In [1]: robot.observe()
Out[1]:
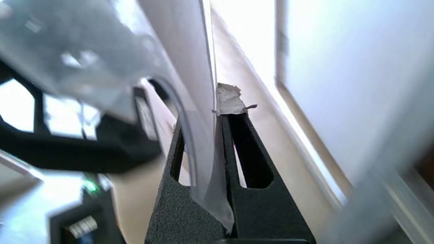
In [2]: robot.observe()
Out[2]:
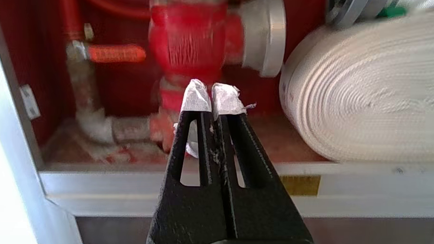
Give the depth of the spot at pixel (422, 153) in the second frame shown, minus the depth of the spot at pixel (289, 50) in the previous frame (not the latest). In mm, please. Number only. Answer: -640
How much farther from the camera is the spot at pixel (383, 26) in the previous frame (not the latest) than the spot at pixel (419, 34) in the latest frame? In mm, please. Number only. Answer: 241
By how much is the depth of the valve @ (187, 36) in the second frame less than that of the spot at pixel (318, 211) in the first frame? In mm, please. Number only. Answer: 976
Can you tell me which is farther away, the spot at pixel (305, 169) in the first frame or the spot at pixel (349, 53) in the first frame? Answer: spot at pixel (305, 169) in the first frame
